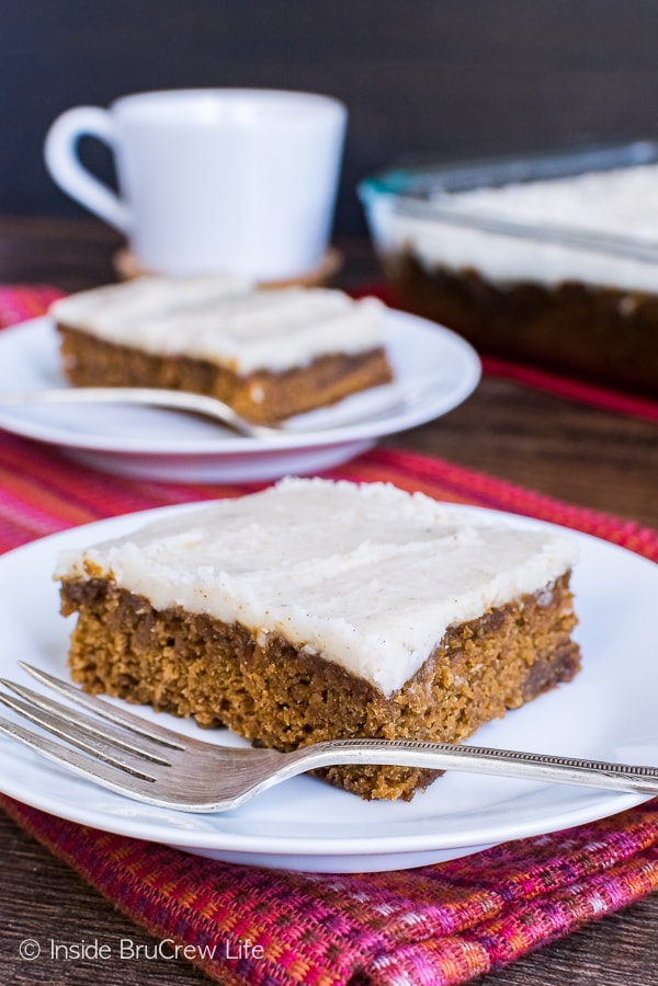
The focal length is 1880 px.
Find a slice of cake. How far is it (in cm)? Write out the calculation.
Pixel: (325, 619)
Endpoints: (66, 610), (570, 623)
Size in pixels = √((570 - 66)² + (623 - 610)²) = 504 px
Actual size ≈ 11.0 cm
Distance = focal length × actual size / size in pixels = 1880 × 11.0 / 504 = 41.0 cm
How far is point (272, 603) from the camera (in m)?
0.398
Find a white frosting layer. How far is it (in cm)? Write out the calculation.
Pixel: (333, 571)
Endpoints: (61, 558), (570, 566)
Size in pixels = √((570 - 61)² + (566 - 558)²) = 509 px
Actual size ≈ 11.1 cm
Distance = focal length × actual size / size in pixels = 1880 × 11.1 / 509 = 41.0 cm
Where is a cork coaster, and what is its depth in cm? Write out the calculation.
Pixel: (305, 279)
Endpoints: (114, 266), (336, 273)
Size in pixels = √((336 - 114)² + (273 - 266)²) = 222 px
Actual size ≈ 8.0 cm
Distance = focal length × actual size / size in pixels = 1880 × 8.0 / 222 = 67.7 cm
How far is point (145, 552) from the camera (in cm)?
41.5
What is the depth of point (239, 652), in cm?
40.5
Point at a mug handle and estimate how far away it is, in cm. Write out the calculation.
Pixel: (75, 168)
Endpoints: (67, 110), (124, 232)
Size in pixels = √((124 - 67)² + (232 - 110)²) = 135 px
Actual size ≈ 4.8 cm
Distance = focal length × actual size / size in pixels = 1880 × 4.8 / 135 = 66.8 cm
